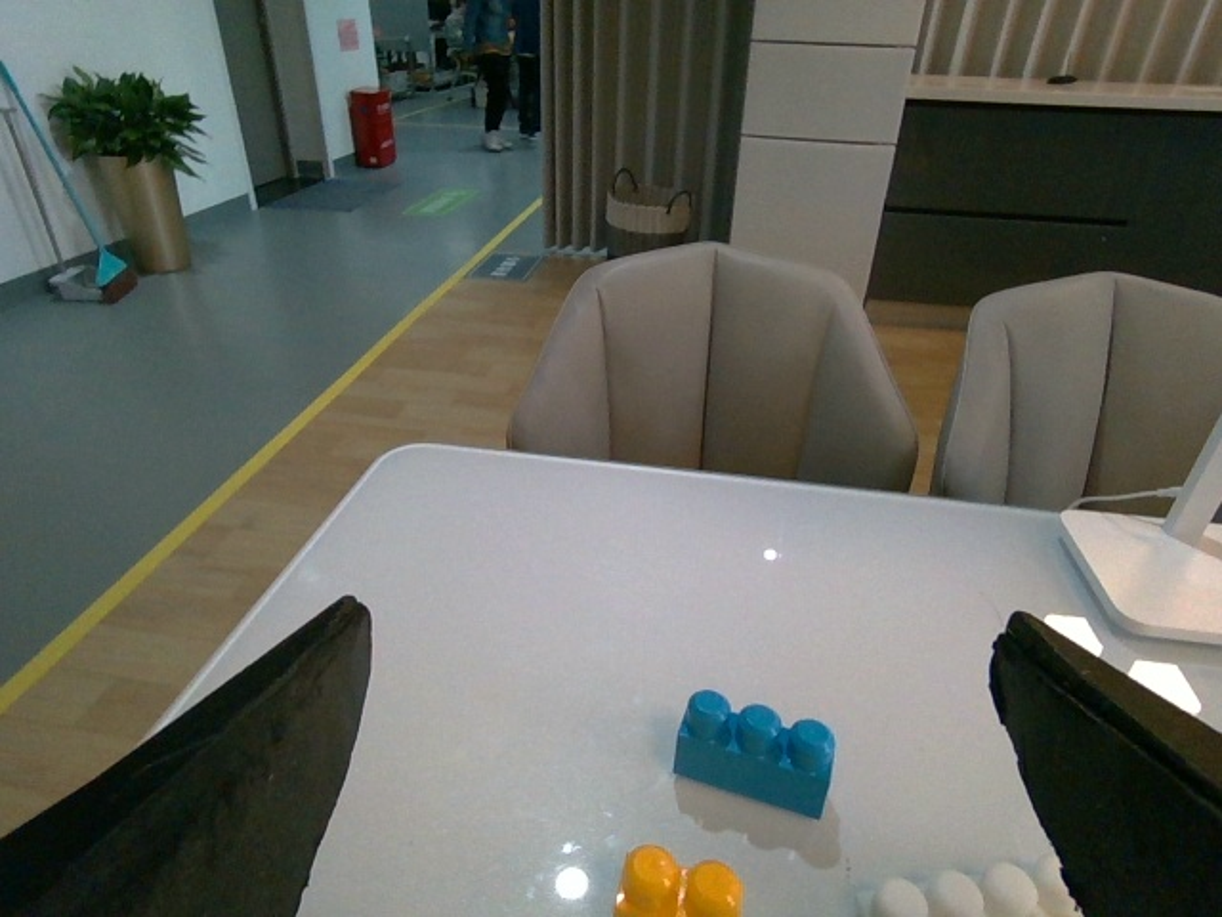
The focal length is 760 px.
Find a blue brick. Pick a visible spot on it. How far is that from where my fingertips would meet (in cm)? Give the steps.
Where the fingertips would meet: at (676, 630), depth ≈ 10.2 cm
Blue brick: at (739, 753), depth ≈ 45.2 cm
Forward = object depth - fingertip depth = 45.2 - 10.2 = 35.0 cm
Right of the fingertips ≈ 6.9 cm
Down from the fingertips ≈ 14.8 cm
Total distance = √(forward² + right² + down²) = √(35.0² + 6.9² + 14.8²) = 38.6 cm
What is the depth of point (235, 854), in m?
0.07
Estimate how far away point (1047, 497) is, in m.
0.82
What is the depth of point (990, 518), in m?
0.77
